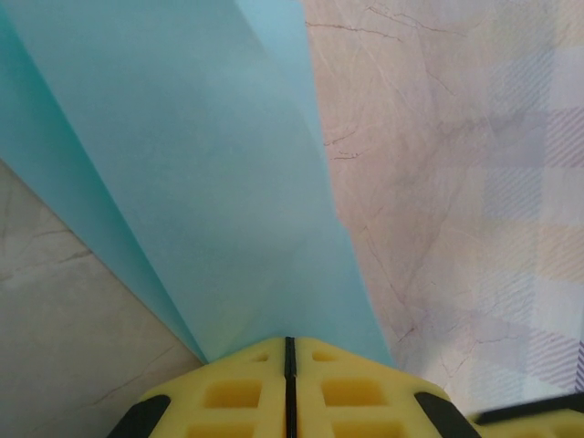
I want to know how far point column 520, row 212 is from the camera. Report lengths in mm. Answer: roughly 238 millimeters
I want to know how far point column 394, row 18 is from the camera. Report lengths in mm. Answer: roughly 118 millimeters
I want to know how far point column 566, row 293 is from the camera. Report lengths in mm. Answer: roughly 386 millimeters
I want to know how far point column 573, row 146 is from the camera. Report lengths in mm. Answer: roughly 338 millimeters
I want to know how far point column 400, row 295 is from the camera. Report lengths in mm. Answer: roughly 137 millimeters
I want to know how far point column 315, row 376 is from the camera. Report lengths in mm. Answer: roughly 68 millimeters
